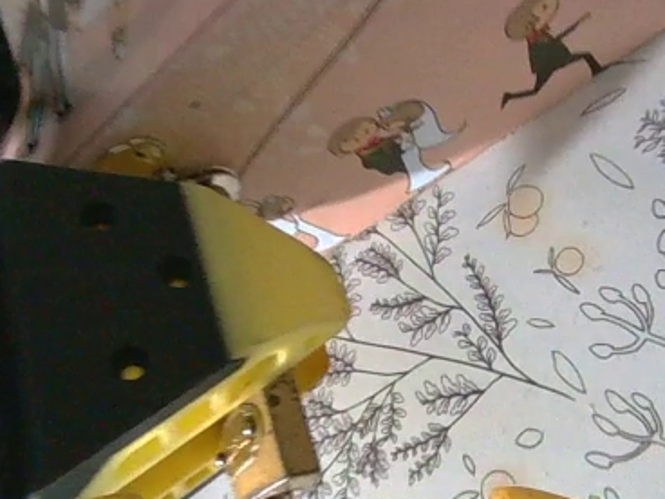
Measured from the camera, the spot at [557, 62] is 0.168 metres away.
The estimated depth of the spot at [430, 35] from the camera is 0.153 metres.
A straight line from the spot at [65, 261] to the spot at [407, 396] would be 0.101 metres long.
